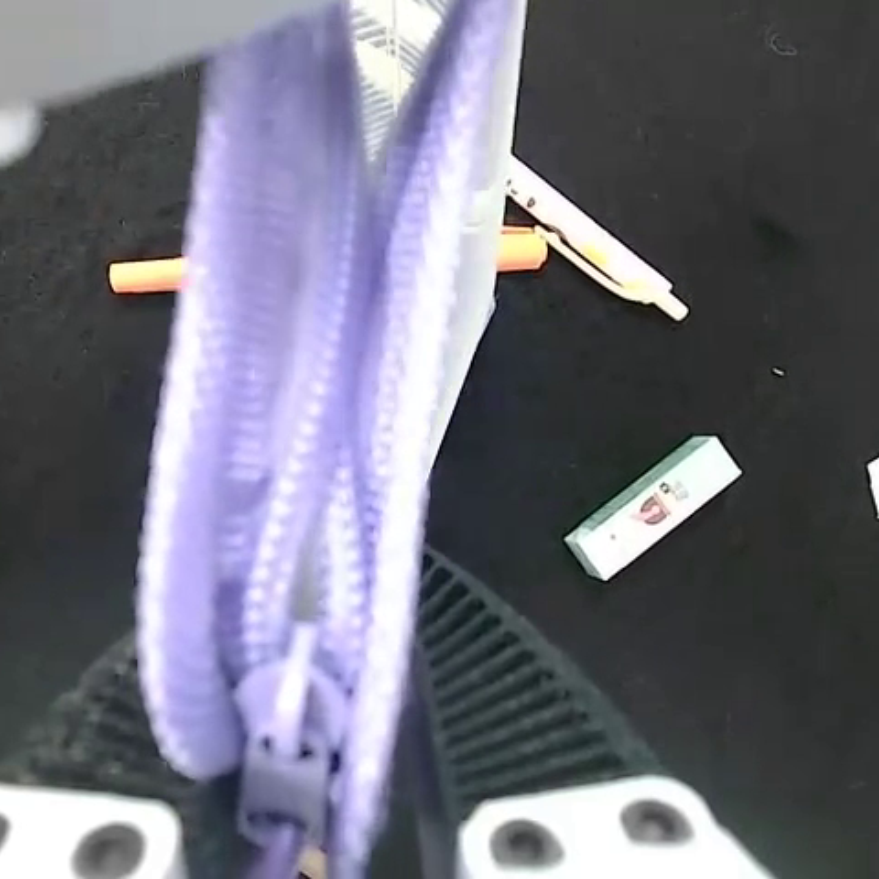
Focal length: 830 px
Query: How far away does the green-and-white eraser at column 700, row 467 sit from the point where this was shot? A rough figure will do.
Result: roughly 282 millimetres
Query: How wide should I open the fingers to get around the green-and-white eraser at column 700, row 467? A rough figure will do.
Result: roughly 21 millimetres
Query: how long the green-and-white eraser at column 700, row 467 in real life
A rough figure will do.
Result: roughly 62 millimetres
